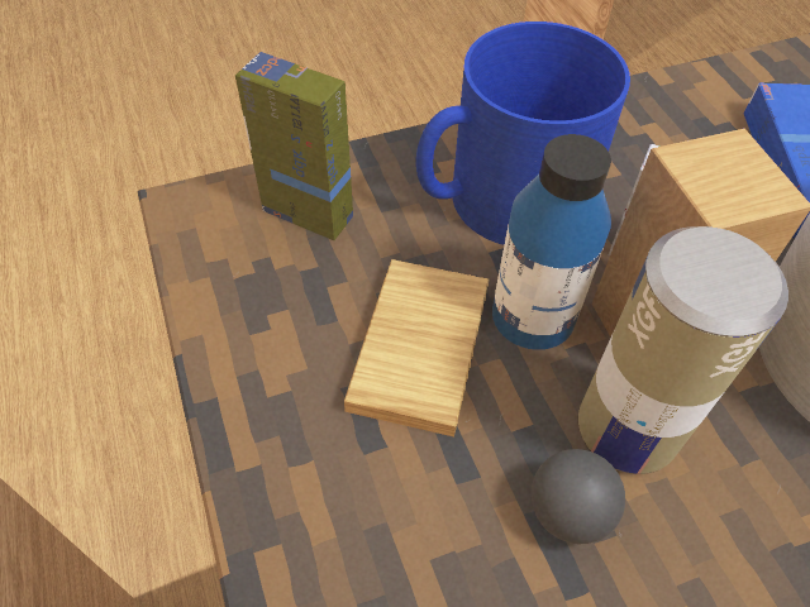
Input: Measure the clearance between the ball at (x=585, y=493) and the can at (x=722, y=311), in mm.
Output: 10 millimeters
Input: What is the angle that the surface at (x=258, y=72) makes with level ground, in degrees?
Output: 0°
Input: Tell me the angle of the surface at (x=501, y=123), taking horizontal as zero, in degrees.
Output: 90°
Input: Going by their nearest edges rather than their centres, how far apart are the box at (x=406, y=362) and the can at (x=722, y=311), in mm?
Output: 61 millimeters
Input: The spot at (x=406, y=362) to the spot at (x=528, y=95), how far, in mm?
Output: 200 millimeters
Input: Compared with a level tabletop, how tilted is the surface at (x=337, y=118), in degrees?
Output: 90°
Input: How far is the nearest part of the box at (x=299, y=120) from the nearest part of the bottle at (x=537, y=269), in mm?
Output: 107 millimeters
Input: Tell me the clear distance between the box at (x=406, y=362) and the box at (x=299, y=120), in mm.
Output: 43 millimeters
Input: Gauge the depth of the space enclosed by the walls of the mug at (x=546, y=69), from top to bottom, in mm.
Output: 95 millimeters
